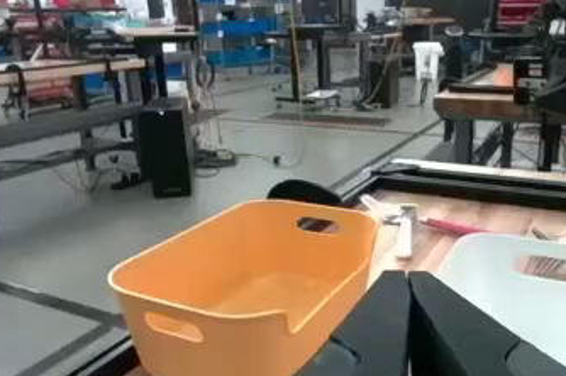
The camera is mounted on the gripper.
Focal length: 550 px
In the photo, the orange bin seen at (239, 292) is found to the left of the gripper.
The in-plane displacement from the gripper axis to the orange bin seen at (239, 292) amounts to 0.124 m to the left and 0.198 m down.
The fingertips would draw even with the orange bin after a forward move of 0.354 m.
